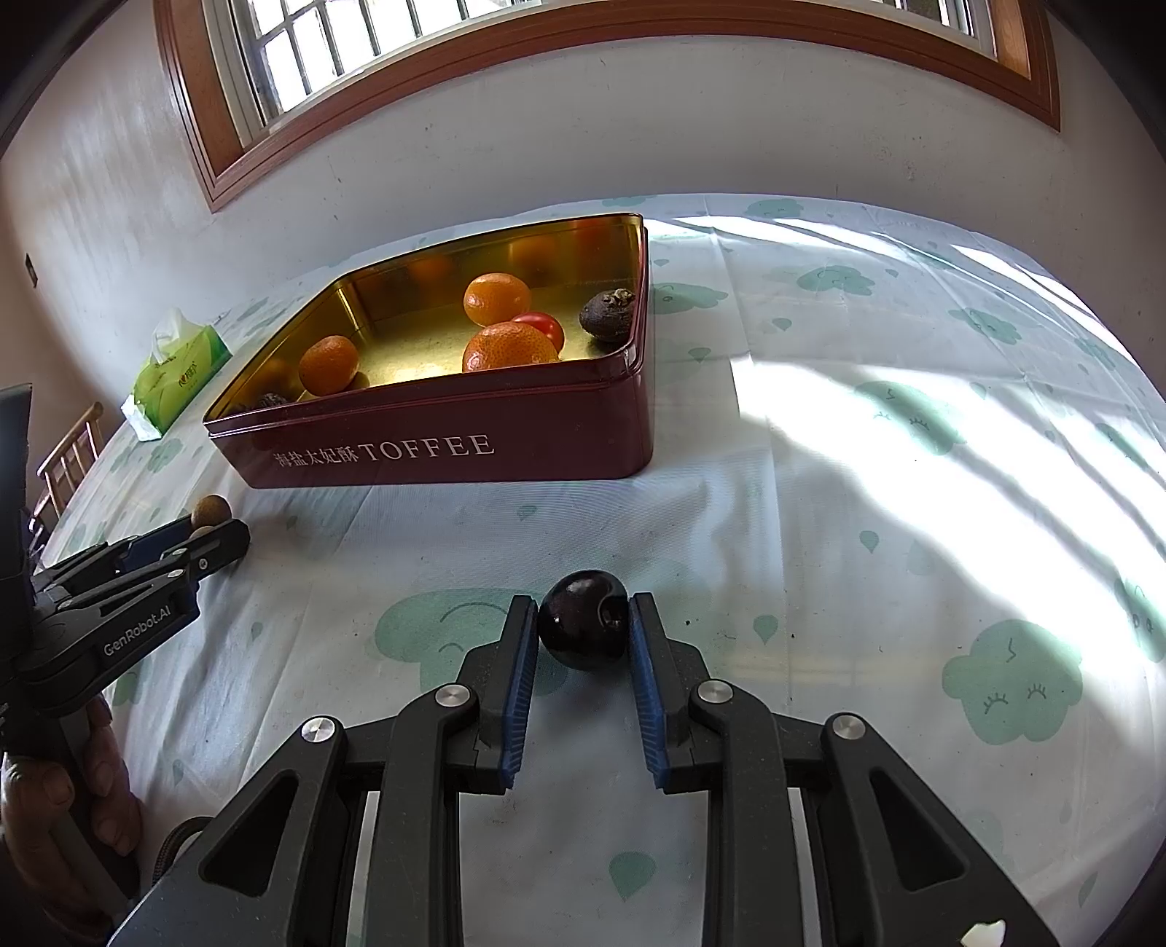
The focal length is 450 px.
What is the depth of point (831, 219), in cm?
32.7
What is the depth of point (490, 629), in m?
0.134
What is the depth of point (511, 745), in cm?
7.1
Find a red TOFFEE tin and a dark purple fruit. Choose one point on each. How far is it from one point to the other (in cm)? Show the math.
Red TOFFEE tin: at (452, 451), depth ≈ 16.4 cm
Dark purple fruit: at (585, 618), depth ≈ 10.9 cm
Gap in the image plane ≈ 6.8 cm
Depth gap = 16.4 − 10.9 = 5.5 cm
Total distance = √(gap in the image plane² + depth gap²) = √(6.8² + 5.5²) = 8.7 cm
